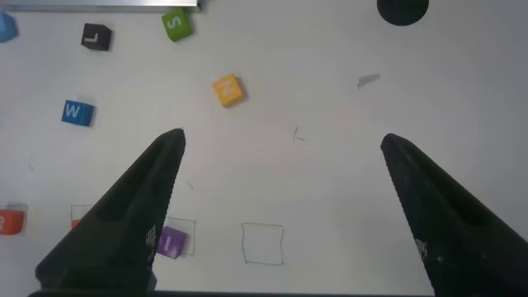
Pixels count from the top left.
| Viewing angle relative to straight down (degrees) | 7 |
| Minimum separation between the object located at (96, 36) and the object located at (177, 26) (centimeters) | 7.9 |
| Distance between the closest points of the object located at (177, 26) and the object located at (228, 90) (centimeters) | 7.7 |
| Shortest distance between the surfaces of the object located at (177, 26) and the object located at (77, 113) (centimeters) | 13.8 |
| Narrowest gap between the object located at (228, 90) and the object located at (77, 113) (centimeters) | 16.9 |
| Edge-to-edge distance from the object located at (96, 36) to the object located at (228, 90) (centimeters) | 16.0 |
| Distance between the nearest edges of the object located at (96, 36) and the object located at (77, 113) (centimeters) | 7.2 |
